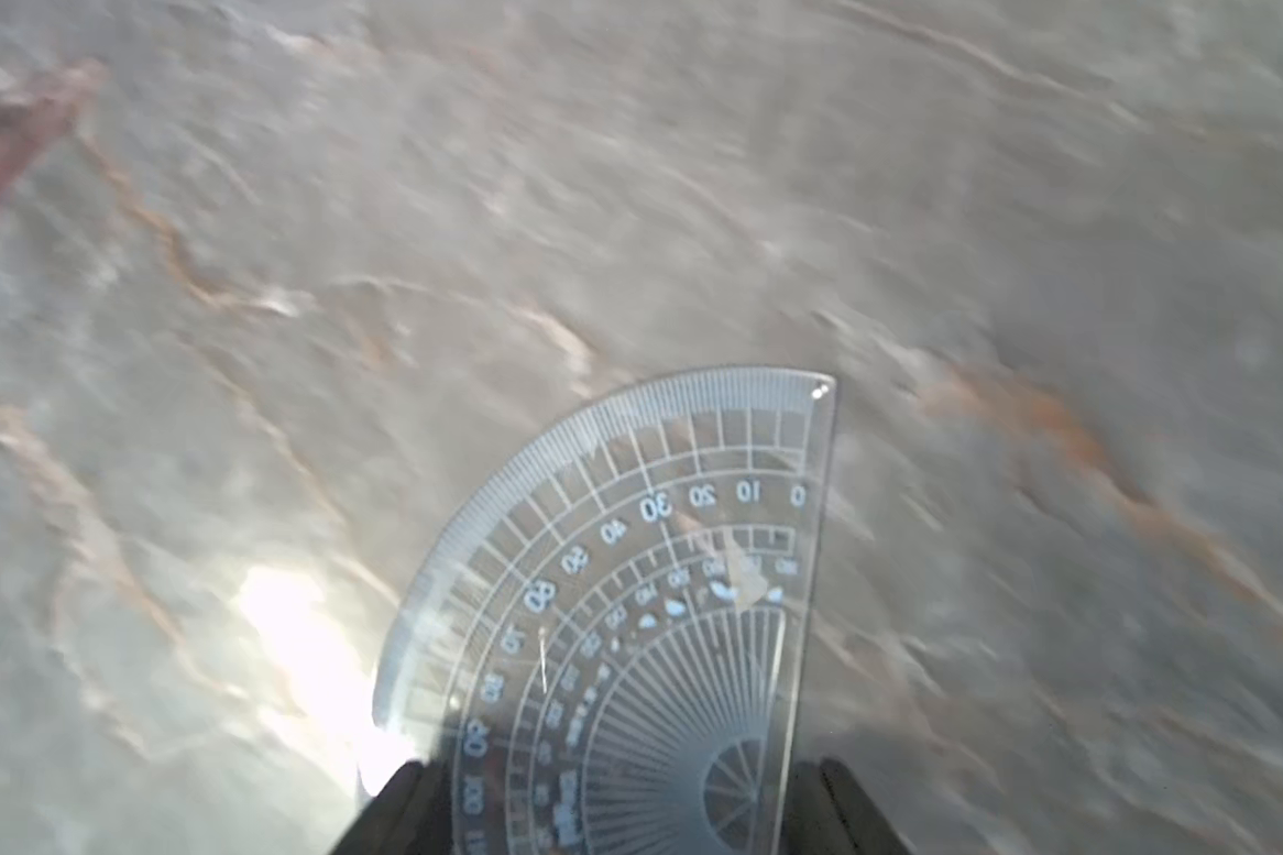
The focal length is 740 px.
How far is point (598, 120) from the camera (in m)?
0.109
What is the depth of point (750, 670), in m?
0.098
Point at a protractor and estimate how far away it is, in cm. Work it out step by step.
Position in the image: (590, 661)
Edge pixels: (376, 686), (789, 740)
Size in the image = √((789 − 376)² + (740 − 686)²) = 417 px
True size ≈ 5.6 cm
Distance from the camera = focal length × true size / size in the image = 740 × 5.6 / 417 = 9.9 cm
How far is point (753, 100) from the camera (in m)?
0.108
